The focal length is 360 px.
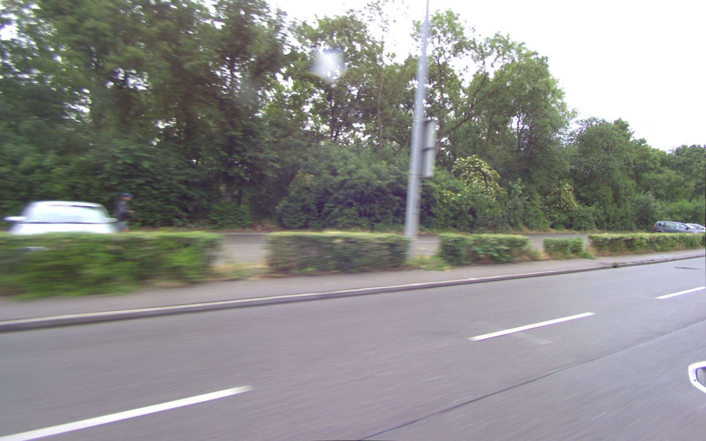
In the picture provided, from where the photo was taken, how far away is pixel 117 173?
66.6 ft

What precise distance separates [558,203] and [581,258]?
33447 millimetres

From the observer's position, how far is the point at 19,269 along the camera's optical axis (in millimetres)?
6024

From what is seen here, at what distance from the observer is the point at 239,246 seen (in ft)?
42.3

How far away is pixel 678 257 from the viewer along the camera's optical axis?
17.3 meters

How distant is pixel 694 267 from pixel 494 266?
325 inches

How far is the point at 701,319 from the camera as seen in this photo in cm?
584

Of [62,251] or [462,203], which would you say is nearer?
[62,251]

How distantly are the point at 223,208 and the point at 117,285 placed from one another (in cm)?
1882

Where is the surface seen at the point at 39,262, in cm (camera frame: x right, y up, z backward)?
(-523, -62, -598)

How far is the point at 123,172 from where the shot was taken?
20.6m

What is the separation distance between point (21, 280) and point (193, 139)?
20.6m

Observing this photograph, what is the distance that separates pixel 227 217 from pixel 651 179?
206 feet

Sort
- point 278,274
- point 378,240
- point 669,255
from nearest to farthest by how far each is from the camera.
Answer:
point 278,274, point 378,240, point 669,255

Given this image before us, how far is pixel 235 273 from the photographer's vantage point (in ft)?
25.4

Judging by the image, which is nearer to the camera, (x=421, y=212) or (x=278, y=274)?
(x=278, y=274)

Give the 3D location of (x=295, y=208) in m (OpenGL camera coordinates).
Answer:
(-4.37, 1.00, -26.34)

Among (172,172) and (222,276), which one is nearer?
(222,276)

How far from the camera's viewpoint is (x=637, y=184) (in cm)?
5641

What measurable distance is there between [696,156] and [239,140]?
7342 centimetres

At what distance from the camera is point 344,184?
2377 cm

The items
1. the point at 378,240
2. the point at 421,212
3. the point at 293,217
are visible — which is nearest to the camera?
the point at 378,240

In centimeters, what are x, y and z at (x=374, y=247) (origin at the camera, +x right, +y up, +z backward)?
(48, -61, -954)
